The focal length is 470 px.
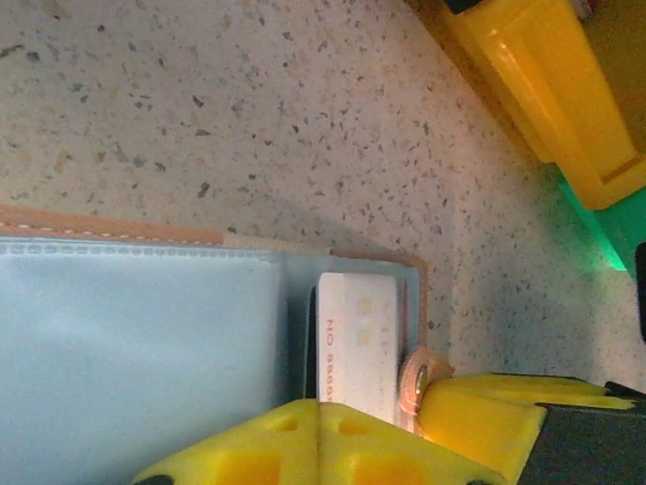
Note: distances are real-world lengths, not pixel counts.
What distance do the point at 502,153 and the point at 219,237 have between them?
0.151 meters

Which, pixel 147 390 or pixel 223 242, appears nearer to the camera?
pixel 147 390

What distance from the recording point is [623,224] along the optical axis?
0.222 metres

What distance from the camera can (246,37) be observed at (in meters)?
0.128

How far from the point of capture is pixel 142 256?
0.094 meters

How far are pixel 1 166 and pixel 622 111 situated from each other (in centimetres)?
24.4

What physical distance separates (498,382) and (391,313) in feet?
0.192

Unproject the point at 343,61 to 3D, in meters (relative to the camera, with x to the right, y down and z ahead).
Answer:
(0.006, -0.058, 0.152)

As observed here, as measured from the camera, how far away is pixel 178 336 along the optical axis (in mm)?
96

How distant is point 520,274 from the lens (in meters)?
0.227

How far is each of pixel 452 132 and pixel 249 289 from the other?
121mm

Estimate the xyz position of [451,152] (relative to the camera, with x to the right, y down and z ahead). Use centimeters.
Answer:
(5.2, -3.6, 19.1)

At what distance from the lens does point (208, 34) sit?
0.120 meters

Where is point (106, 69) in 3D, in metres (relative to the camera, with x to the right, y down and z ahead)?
(-0.048, -0.038, 0.103)

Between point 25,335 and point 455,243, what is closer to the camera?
point 25,335

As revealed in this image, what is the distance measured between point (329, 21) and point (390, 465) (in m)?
0.130

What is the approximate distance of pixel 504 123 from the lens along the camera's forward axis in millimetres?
220

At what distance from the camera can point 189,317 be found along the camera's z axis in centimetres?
9.8

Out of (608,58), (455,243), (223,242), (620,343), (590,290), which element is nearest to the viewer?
(223,242)

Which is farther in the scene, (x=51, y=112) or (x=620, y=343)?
(x=620, y=343)

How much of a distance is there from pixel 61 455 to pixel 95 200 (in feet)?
0.168

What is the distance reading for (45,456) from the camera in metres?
0.080

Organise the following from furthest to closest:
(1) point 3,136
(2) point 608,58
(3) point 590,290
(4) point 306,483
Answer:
(3) point 590,290, (2) point 608,58, (1) point 3,136, (4) point 306,483
